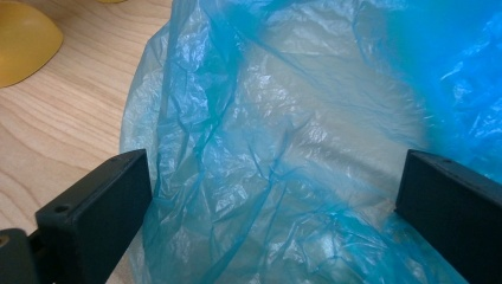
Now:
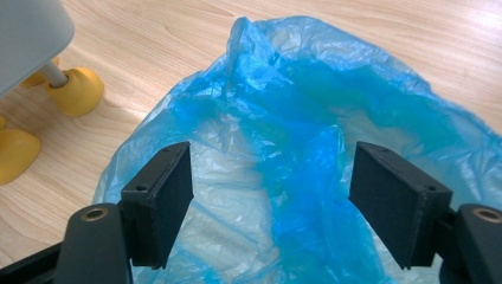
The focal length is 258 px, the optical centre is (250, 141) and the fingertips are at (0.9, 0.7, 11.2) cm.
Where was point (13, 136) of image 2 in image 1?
[21, 12]
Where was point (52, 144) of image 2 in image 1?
[81, 37]
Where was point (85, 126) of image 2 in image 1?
[128, 14]
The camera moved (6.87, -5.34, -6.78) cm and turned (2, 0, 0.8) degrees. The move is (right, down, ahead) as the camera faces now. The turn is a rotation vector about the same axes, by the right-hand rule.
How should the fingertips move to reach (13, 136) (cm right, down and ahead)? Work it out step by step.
Match in image 1: (21, 12)
Lens distortion: small
Without the rotation = (21, 12) rotated by (-2, 0, -0.8) degrees = (23, 26)
Parallax in y = 26 - 136 = -110 px
Pixels from centre = 26 - 141 = -115 px
Depth = (focal length · move down - pixels from centre · move ahead) / parallax = (258 · (-5.34) - (-115) · (-6.78)) / (-110) = (-1377.72 - 779.7) / (-110) = -2157.42 / (-110) = 19.6 cm
Right of the camera ≈ -18.2 cm
Down from the camera ≈ -0.4 cm
Offset = (right, down, depth) - fingertips = (-18.2, -0.4, 19.6) - (0.9, 0.7, 11.2) = (-19.1, -1.1, 8.4) cm
Between the fingers? no
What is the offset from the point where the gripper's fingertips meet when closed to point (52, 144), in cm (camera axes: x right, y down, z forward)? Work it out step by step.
Match in image 1: (81, 37)
Lens distortion: small
Without the rotation = (81, 37) rotated by (-2, 0, -0.8) degrees = (82, 50)
Parallax in y = 50 - 144 = -94 px
Pixels from centre = 50 - 141 = -91 px
Depth = (focal length · move down - pixels from centre · move ahead) / parallax = (258 · (-5.34) - (-91) · (-6.78)) / (-94) = (-1377.72 - 616.98) / (-94) = -1994.7 / (-94) = 21.2 cm
Right of the camera ≈ -16.4 cm
Down from the camera ≈ 0.3 cm
Offset = (right, down, depth) - fingertips = (-16.4, 0.3, 21.2) - (0.9, 0.7, 11.2) = (-17.3, -0.4, 10.0) cm
Between the fingers? no
